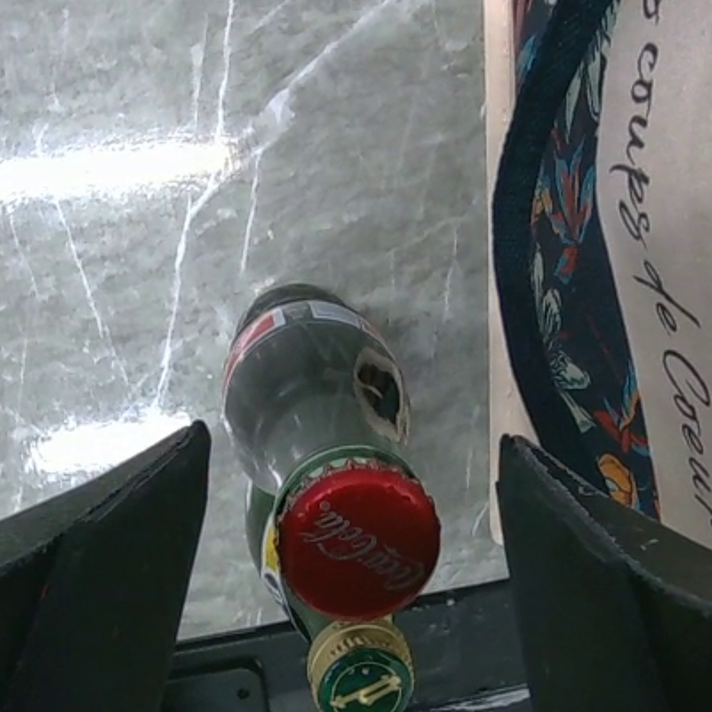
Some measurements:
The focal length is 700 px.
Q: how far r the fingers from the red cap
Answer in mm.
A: 39 mm
